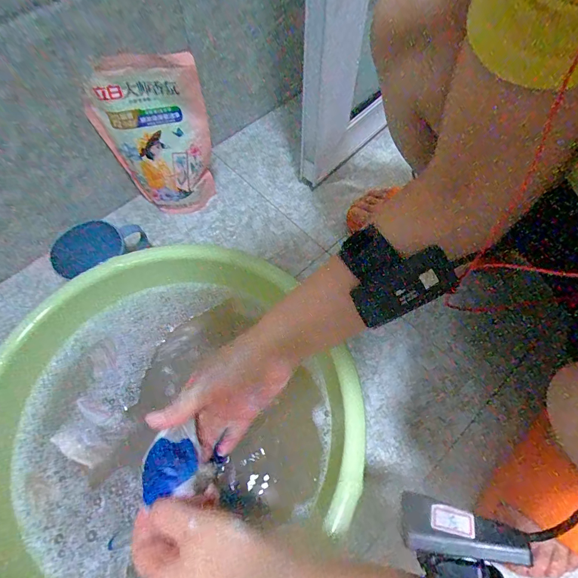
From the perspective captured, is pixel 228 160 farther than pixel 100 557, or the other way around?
pixel 228 160

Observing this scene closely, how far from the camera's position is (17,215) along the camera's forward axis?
1.610 feet

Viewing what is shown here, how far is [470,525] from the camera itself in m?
0.21

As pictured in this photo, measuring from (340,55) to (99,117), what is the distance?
30.1 cm

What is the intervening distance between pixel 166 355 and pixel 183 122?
11.63 inches

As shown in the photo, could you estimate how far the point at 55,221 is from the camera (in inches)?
20.89

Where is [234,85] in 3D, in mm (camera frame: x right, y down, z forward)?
(-88, -330, 589)

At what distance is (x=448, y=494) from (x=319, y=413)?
7.13 inches

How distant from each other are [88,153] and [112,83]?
0.366 ft

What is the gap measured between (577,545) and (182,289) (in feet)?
1.61

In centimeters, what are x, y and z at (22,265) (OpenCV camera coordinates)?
(-38.9, -3.4, 53.3)

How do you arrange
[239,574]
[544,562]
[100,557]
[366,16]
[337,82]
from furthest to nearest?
[337,82] → [366,16] → [544,562] → [100,557] → [239,574]

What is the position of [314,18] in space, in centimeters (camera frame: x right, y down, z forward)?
(2.6, -28.0, 37.7)

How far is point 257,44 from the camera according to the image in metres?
0.57

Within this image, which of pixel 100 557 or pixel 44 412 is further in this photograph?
pixel 44 412

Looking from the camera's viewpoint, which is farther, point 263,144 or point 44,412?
point 263,144

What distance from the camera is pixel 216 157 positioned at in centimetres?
61.6

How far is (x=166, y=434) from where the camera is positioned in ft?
0.93

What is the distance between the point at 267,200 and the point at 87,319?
32.3cm

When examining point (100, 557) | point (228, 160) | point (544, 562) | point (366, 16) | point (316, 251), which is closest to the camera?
point (100, 557)

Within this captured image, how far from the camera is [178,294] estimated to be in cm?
43.8

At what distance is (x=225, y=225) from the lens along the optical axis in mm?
572

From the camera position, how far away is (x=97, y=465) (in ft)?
1.18
